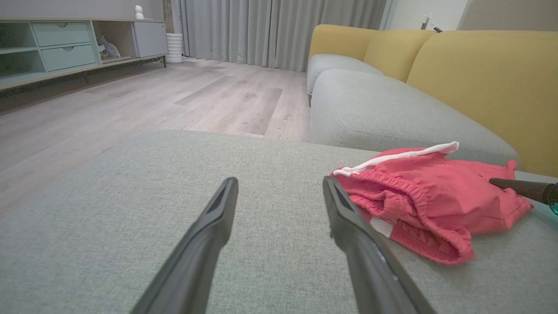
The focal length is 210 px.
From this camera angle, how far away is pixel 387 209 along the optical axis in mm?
182

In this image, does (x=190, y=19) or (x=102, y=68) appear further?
(x=190, y=19)

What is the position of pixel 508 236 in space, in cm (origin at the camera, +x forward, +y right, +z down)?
(21.4, 24.3, 7.5)

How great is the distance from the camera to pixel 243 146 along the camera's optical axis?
0.357 metres

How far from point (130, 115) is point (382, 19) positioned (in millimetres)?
3284

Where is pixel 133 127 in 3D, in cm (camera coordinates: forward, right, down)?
(115.3, -79.6, -21.1)

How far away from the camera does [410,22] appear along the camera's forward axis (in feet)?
6.803

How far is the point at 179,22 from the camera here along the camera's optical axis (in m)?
3.121

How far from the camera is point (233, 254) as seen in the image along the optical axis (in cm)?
17.6

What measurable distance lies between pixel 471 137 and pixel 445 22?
1.544m

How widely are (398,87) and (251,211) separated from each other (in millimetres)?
1145

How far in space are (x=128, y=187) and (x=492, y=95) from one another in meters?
1.119

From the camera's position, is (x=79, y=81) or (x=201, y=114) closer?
(x=201, y=114)

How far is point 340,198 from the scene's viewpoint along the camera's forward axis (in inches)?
3.39

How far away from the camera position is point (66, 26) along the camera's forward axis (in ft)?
4.391

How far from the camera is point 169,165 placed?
28.2cm

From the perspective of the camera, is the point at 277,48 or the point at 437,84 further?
the point at 277,48
